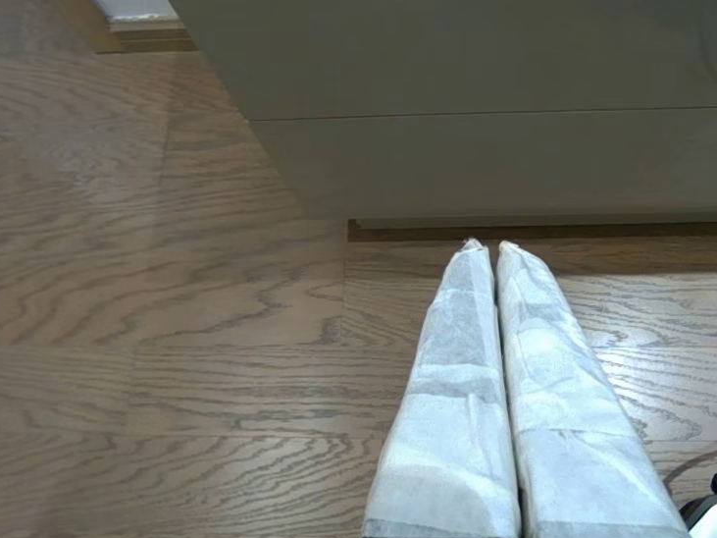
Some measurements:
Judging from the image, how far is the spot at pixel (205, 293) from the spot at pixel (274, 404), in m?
They're about 0.202 m apart.
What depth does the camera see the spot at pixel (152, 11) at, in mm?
It's about 1118 mm away.
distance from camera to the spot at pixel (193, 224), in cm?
102.8 cm.
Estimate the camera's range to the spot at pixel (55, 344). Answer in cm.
Somewhere near 100.3 cm.
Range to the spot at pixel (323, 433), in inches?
The depth is 34.9 in.
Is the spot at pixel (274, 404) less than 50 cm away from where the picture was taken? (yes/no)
No
